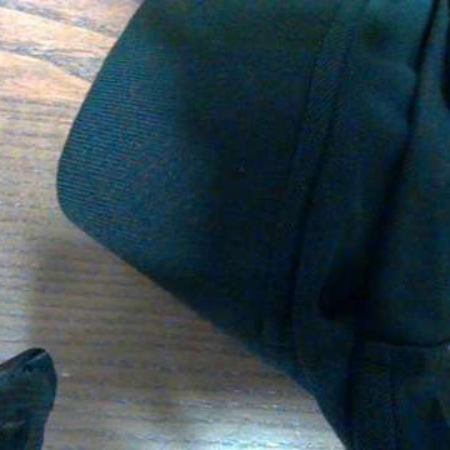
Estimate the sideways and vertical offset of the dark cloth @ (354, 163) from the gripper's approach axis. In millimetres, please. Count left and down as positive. [-30, -39]
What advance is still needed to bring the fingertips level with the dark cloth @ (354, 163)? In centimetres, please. 3.7
